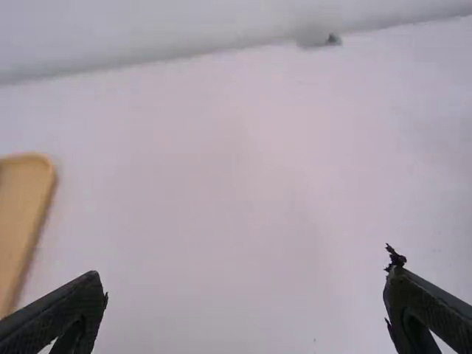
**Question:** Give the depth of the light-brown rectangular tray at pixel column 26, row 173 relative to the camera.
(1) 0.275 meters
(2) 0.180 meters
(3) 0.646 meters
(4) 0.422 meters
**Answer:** (1) 0.275 meters

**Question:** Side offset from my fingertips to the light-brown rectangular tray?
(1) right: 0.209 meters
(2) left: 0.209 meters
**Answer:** (2) left: 0.209 meters

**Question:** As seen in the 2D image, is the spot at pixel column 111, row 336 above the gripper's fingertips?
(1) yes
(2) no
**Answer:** (2) no

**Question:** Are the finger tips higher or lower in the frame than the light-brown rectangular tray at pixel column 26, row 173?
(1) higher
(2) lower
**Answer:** (2) lower

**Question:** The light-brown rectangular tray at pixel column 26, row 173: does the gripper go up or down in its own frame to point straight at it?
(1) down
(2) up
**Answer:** (1) down

